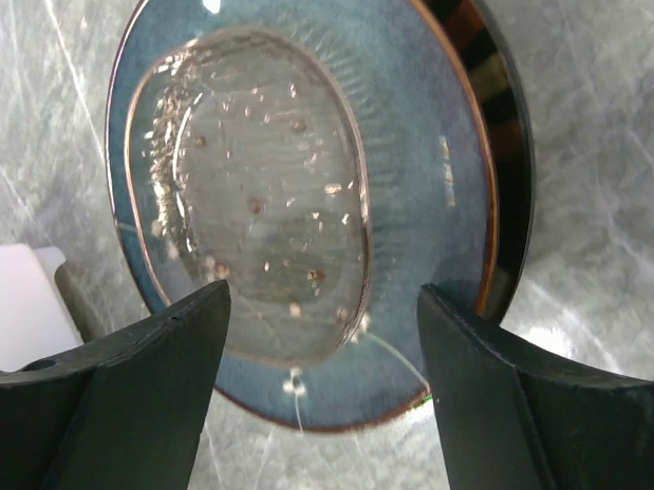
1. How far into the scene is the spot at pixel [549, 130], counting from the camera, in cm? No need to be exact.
Approx. 15 centimetres.
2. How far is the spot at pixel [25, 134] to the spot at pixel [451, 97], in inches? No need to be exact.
Approx. 17 inches.
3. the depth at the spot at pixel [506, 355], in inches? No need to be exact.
Approx. 3 inches.
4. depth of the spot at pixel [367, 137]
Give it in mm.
Approx. 149 millimetres.
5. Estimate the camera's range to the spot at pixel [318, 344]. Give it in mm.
Approx. 191 millimetres.
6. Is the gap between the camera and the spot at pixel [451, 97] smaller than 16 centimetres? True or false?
True.
